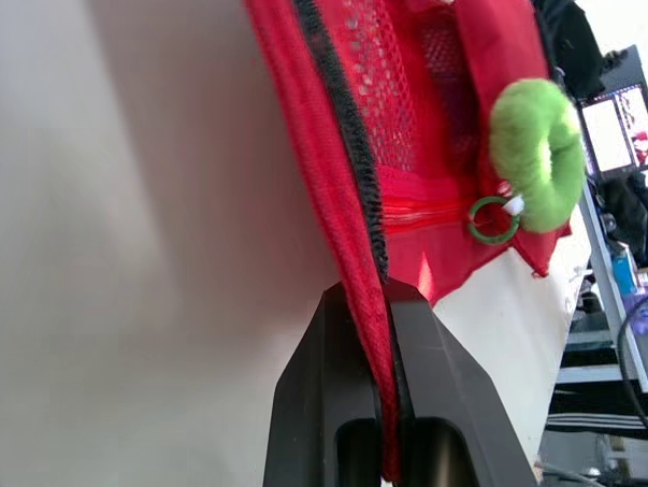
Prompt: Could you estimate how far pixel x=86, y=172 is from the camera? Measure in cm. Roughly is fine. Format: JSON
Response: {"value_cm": 9}

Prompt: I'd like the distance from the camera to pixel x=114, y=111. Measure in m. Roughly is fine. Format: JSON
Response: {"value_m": 0.10}

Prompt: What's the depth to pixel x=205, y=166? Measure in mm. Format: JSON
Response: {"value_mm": 109}

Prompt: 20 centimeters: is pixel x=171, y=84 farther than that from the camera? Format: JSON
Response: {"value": false}

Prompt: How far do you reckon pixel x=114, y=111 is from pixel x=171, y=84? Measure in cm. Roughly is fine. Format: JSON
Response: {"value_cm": 2}

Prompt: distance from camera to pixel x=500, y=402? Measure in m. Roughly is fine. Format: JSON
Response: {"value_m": 0.06}

